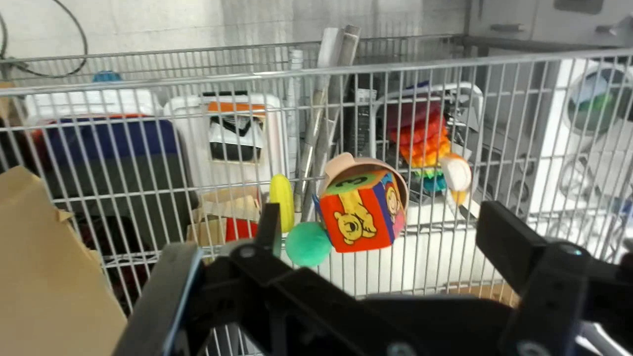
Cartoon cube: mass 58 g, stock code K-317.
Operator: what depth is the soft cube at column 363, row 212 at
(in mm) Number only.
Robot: 423
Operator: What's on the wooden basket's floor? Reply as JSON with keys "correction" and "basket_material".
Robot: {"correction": "The basket isn't wooden; it is made of wire.", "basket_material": "metal wire"}
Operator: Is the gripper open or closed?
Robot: The gripper is open.
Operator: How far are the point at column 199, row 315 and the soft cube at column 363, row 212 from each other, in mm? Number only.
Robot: 325
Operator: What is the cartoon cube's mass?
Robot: 58 g
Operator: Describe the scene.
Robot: A black robot gripper is reaching toward a wire basket holding a jumble of objects. Among them are a colorful cube with cartoon pictures, a green rounded object, a yellow oblong one and some white-framed items. Part of a brown cardboard-like piece shows at the left.
